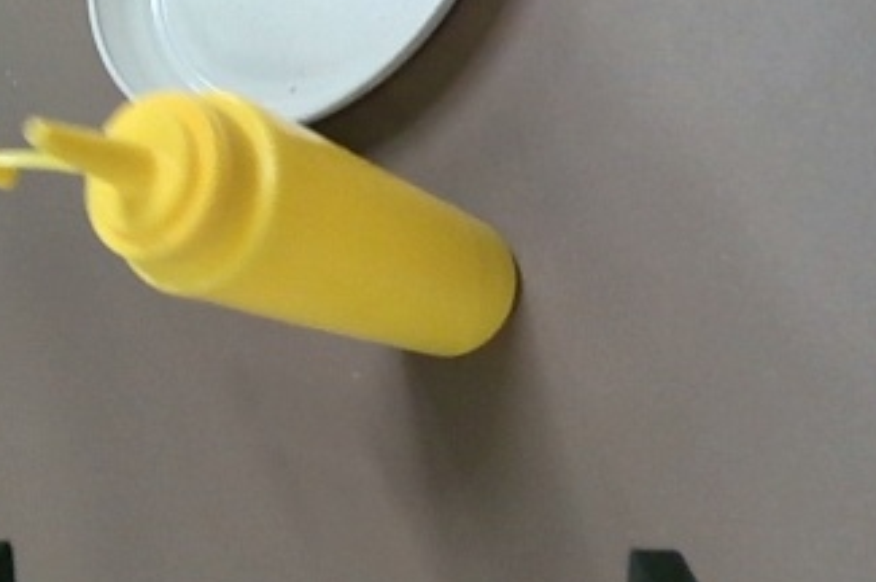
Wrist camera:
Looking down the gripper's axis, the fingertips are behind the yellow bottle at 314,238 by 8.2 cm.
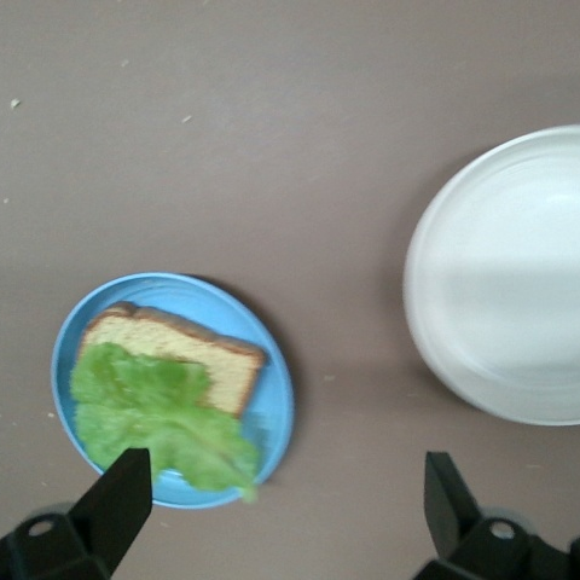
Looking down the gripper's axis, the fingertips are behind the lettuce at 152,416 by 19.0 cm.
